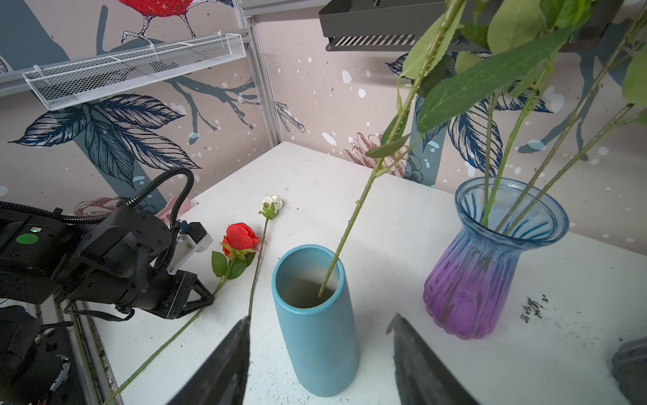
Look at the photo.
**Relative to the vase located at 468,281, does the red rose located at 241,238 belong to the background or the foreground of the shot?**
the background

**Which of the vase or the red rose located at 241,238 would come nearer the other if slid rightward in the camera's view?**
the red rose

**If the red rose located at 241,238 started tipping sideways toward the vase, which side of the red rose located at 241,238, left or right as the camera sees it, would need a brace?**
right

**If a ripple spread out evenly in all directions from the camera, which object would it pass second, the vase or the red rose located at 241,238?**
the red rose

